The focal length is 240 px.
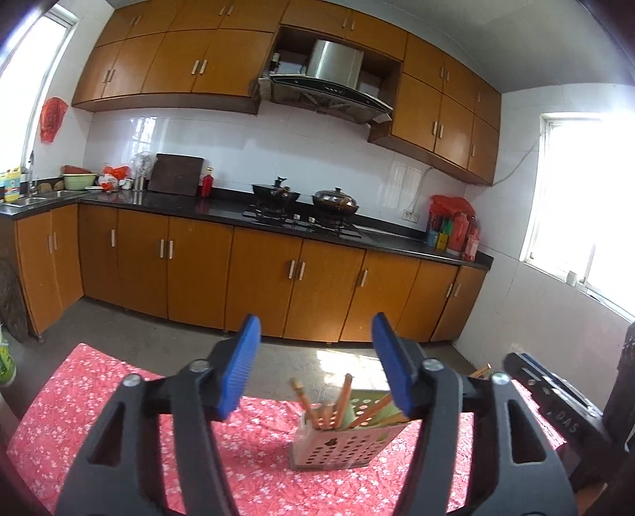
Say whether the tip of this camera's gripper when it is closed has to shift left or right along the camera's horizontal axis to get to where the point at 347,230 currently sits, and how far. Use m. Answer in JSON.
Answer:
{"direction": "right", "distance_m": 0.204}

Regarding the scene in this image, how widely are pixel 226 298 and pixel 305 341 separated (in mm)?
616

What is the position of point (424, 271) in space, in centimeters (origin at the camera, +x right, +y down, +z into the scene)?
(72.9, 8.2, 153.0)

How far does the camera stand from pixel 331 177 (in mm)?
1794

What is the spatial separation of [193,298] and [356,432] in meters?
1.33

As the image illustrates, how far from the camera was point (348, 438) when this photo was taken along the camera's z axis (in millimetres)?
228

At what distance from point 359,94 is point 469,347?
210.4cm

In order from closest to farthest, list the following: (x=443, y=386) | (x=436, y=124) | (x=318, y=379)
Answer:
(x=443, y=386) → (x=318, y=379) → (x=436, y=124)

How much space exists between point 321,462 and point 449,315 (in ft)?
5.93

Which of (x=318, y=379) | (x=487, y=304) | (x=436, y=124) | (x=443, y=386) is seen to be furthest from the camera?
(x=487, y=304)

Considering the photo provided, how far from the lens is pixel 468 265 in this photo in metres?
1.60

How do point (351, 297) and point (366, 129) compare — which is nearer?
point (351, 297)

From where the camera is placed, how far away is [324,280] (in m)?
1.42

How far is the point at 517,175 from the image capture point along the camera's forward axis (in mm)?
1391

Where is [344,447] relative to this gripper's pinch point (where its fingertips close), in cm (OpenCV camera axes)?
(3.6, 20.5, 11.1)

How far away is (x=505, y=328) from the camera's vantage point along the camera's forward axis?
1.39 m

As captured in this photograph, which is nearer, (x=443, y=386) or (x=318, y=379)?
(x=443, y=386)

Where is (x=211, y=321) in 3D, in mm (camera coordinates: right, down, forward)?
(-647, 387, 1376)

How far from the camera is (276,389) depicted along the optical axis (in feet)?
3.71

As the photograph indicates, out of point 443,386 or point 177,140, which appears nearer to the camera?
point 443,386

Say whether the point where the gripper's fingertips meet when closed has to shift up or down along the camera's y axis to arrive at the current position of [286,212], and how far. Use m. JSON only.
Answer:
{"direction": "up", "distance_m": 0.335}

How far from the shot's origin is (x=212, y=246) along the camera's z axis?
4.049 feet

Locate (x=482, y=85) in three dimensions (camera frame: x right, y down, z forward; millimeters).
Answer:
(1475, -1544, 1363)

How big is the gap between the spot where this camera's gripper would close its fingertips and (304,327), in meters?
1.43

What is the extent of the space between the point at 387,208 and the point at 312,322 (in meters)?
1.12

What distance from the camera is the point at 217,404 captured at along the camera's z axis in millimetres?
69

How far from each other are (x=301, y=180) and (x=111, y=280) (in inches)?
60.58
